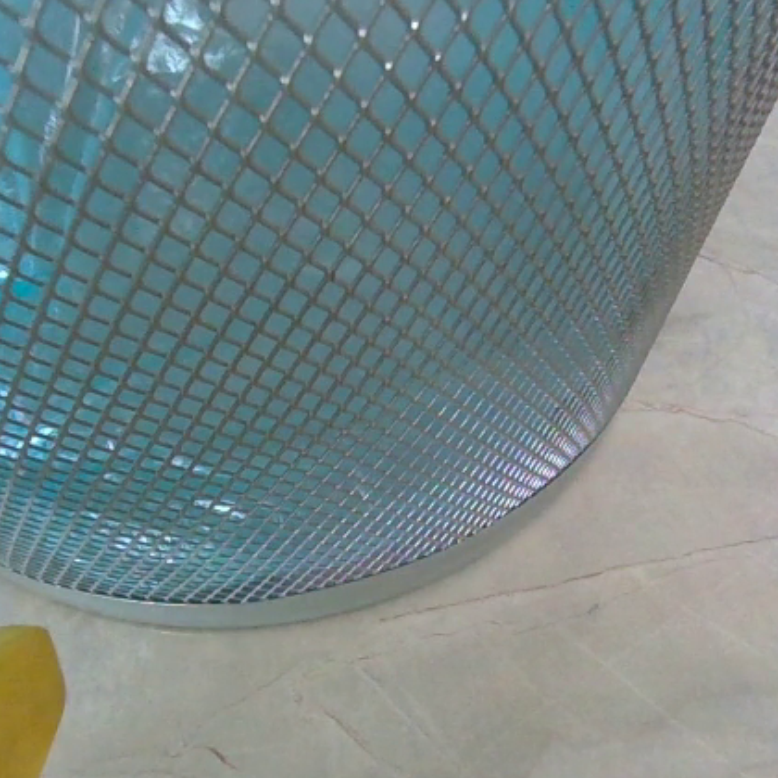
Prompt: Left or right: where is the blue-lined bin seen at 301,223 relative to the jaws?
Response: left

Prompt: Going 0.02 m along the direction the fingers point: short of the blue-lined bin seen at 301,223 still? (yes/no)
Response: no

